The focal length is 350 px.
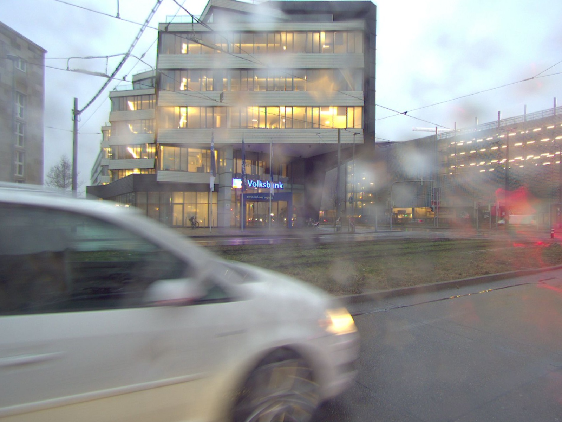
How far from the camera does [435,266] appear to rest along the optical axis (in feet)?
29.2

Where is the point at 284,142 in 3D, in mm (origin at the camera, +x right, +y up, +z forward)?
(353, 6741, 35311)

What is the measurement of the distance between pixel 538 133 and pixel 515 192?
1232 cm

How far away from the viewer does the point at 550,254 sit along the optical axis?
12.1 metres

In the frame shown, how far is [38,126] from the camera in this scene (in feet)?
103

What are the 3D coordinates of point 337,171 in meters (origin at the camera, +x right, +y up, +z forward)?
(5.09, 3.39, 30.99)

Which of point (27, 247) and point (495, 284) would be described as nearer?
point (27, 247)

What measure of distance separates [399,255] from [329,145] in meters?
26.6

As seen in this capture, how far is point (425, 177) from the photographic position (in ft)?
135

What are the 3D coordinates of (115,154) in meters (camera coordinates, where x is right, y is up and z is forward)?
(-26.64, 8.69, 55.93)

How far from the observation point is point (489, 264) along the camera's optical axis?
9.52 metres

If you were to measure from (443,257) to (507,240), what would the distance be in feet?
35.4

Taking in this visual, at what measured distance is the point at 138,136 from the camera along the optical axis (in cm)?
5367

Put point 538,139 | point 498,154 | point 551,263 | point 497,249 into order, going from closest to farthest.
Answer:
1. point 551,263
2. point 497,249
3. point 538,139
4. point 498,154

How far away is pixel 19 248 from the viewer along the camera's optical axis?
180 centimetres

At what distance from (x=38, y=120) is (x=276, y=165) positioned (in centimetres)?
2368

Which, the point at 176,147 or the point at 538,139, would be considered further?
the point at 538,139

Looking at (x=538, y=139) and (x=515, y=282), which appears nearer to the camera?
(x=515, y=282)

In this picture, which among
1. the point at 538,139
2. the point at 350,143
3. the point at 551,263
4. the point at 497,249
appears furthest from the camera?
the point at 538,139

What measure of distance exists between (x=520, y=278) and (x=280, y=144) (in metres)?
30.2

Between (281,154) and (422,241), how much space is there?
26.5m

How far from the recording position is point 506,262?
10069mm

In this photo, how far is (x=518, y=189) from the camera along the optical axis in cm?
7483
